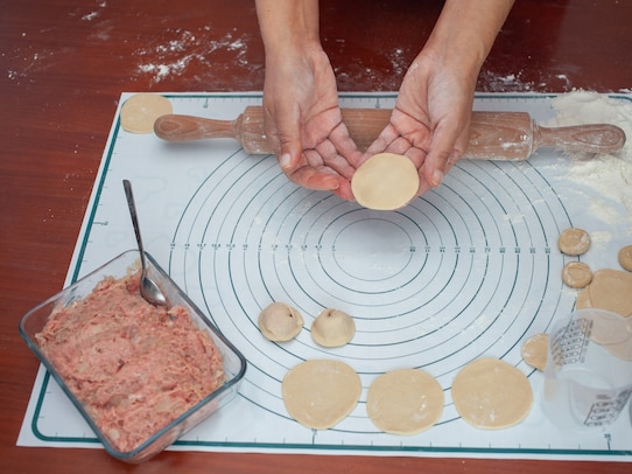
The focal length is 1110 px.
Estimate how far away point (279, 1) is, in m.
1.154
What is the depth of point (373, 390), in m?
1.024
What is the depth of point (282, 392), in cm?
102.6
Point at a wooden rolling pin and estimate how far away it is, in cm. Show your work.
Pixel: (372, 124)
Opposite edges: (155, 127), (624, 138)
Apparent size = √((624 − 155)² + (138 − 127)²) = 469 px
True size ≈ 49.9 cm
Distance from the camera = focal length × true size / apparent size = 1110 × 49.9 / 469 = 118.1 cm
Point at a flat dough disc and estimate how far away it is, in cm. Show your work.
Pixel: (321, 392)
Opposite edges: (283, 399), (362, 385)
Apparent size = √((362 − 283)² + (399 − 385)²) = 80 px
True size ≈ 7.4 cm
Distance from the camera = focal length × true size / apparent size = 1110 × 7.4 / 80 = 102.7 cm
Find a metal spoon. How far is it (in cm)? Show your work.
Pixel: (145, 280)
Opposite edges: (125, 180), (155, 305)
Apparent size = √((155 − 125)² + (305 − 180)²) = 129 px
True size ≈ 12.2 cm
Distance from the camera = focal length × true size / apparent size = 1110 × 12.2 / 129 = 105.0 cm
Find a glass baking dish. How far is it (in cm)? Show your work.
Pixel: (174, 299)
Opposite edges: (64, 290), (211, 413)
Apparent size = √((211 − 64)² + (413 − 290)²) = 192 px
True size ≈ 17.4 cm
Distance from the camera = focal length × true size / apparent size = 1110 × 17.4 / 192 = 100.6 cm
